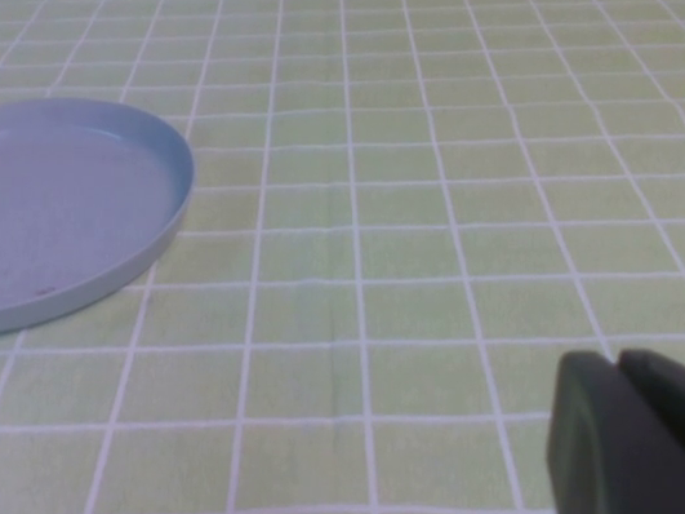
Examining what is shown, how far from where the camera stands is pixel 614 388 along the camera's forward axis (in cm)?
10.3

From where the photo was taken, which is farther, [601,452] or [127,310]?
[127,310]

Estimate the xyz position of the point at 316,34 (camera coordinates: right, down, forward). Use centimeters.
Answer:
(-2.0, -17.4, 61.4)

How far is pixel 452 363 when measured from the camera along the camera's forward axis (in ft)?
1.116

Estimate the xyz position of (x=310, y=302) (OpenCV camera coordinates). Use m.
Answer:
(-0.015, 0.022, 0.371)

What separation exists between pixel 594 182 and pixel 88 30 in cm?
41.2

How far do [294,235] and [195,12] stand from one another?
32.3 centimetres

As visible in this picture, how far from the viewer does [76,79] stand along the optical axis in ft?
1.832

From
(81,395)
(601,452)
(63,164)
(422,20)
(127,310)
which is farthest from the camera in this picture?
(422,20)

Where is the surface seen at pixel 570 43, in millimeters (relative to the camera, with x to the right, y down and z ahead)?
(169, -158, 592)

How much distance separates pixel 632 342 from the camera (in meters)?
0.350

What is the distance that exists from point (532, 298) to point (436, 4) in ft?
1.198

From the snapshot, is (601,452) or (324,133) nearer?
(601,452)

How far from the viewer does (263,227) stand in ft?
1.373

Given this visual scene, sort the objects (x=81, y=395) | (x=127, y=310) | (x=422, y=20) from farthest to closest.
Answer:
(x=422, y=20) → (x=127, y=310) → (x=81, y=395)

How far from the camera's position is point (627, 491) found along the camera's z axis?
0.257ft

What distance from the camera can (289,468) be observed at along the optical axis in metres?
0.298

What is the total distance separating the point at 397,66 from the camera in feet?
1.862

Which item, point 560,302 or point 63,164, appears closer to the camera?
point 560,302

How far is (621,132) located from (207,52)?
0.990ft

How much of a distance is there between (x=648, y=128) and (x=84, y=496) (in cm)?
38.9

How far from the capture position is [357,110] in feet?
1.702

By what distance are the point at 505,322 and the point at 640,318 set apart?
6.1cm
